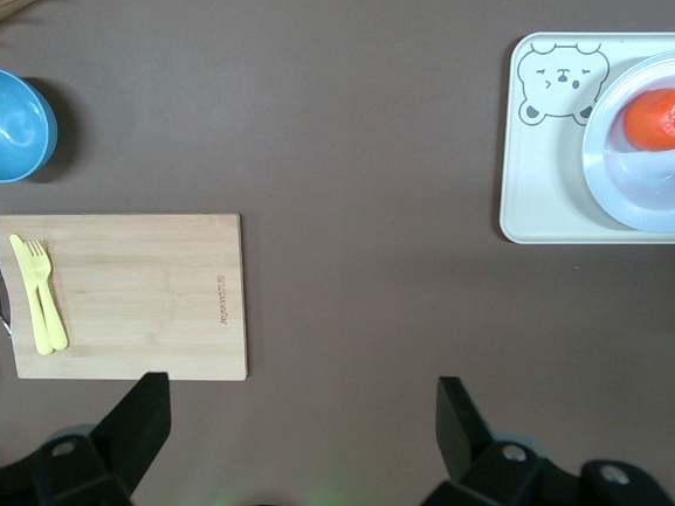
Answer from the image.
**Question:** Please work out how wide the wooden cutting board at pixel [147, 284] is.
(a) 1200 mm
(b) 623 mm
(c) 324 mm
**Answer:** (c)

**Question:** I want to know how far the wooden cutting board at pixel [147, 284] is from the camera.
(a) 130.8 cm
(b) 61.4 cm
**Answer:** (b)

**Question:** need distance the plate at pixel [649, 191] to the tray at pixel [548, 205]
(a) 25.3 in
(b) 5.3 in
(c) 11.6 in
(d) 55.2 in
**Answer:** (b)

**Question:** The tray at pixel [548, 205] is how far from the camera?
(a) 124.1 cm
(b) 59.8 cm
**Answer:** (b)

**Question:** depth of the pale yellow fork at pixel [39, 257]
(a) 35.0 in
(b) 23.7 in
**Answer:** (b)

